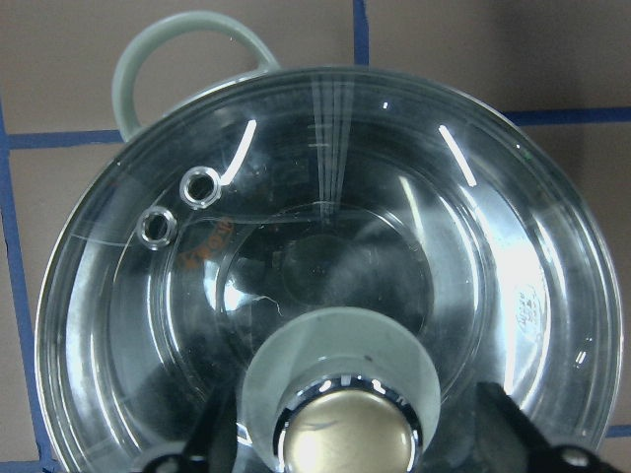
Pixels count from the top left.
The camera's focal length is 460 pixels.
the point at (136, 181) distance from the knob seen at (346, 434) - 12.1 centimeters
the point at (107, 143) or the knob seen at (346, 434) in front - the knob seen at (346, 434)
the point at (136, 181) compared to the point at (304, 388), nearer - the point at (304, 388)
depth to the point at (115, 218) - 18.1 centimeters
camera-nearest of the point at (42, 366) and the point at (582, 96) - the point at (42, 366)
viewer distance to the point at (64, 131) - 30.2 centimeters
